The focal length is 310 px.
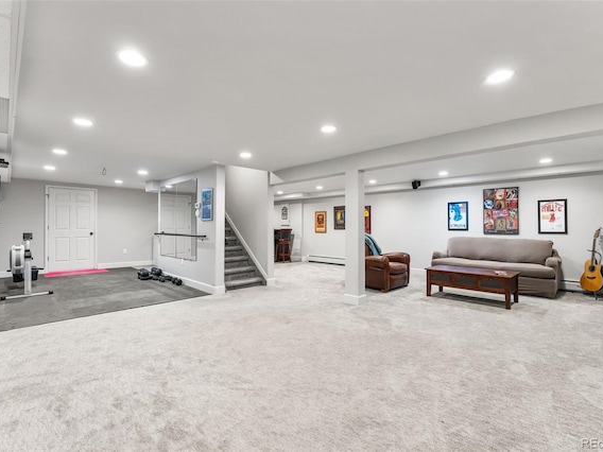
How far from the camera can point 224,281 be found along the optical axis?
592 cm

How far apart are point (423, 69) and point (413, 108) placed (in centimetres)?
75

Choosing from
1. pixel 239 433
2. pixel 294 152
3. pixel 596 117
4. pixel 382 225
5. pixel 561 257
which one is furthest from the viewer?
pixel 382 225

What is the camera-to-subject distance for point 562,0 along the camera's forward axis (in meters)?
1.51

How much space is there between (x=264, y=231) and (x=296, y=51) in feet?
15.3

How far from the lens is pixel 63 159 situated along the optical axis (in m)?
5.32

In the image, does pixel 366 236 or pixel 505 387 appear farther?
pixel 366 236

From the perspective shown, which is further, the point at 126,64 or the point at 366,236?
the point at 366,236

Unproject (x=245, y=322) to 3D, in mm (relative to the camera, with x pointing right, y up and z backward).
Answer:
(-693, -1205, -3852)

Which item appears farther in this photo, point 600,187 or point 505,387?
point 600,187

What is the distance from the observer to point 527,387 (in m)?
2.21

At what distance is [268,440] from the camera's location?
171cm

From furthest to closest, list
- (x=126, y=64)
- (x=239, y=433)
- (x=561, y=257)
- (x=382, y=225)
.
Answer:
(x=382, y=225) > (x=561, y=257) > (x=126, y=64) > (x=239, y=433)

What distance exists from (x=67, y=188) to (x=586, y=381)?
10.5m

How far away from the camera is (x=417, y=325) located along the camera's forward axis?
12.1ft

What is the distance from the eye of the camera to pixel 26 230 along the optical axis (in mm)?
7656

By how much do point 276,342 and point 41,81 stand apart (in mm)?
3001

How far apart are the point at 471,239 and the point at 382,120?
4.67 m

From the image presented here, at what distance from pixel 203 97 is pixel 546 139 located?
134 inches

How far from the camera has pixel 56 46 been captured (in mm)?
1955

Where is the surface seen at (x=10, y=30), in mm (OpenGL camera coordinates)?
(-1667, 1122, -1801)

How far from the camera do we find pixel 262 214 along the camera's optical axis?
6.46 m

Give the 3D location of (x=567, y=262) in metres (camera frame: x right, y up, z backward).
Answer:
(5.10, -0.70, -5.71)
